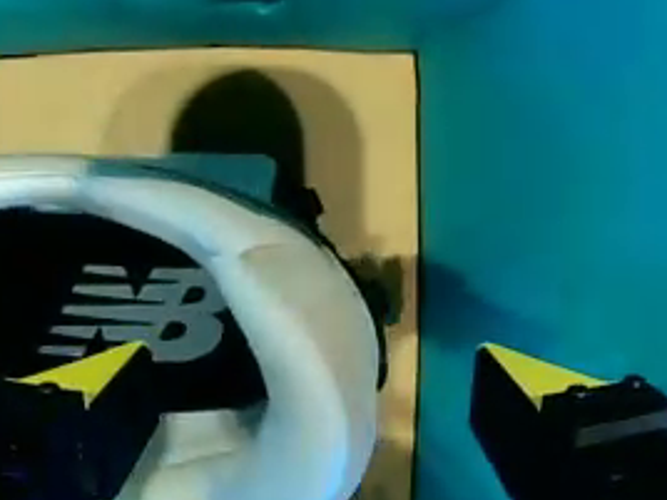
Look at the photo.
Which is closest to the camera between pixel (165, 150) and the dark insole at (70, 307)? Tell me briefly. It looks like the dark insole at (70, 307) is nearer.
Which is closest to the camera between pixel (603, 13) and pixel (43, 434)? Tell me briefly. It looks like pixel (43, 434) is nearer.
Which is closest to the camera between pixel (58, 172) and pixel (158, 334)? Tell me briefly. It looks like pixel (58, 172) is nearer.
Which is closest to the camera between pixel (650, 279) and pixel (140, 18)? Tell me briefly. It looks like pixel (650, 279) is nearer.
